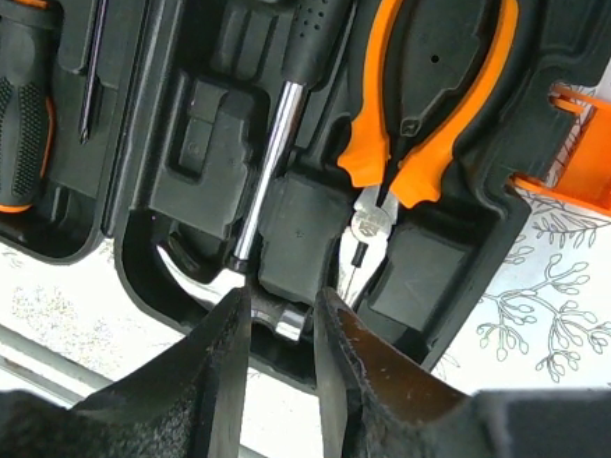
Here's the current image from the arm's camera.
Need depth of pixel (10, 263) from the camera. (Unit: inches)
11.9 in
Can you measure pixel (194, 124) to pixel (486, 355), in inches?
6.2 in
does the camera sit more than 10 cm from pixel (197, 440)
no
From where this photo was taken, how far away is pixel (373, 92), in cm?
19.3 cm
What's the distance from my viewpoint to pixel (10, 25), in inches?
8.7 in
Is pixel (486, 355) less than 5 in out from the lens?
no
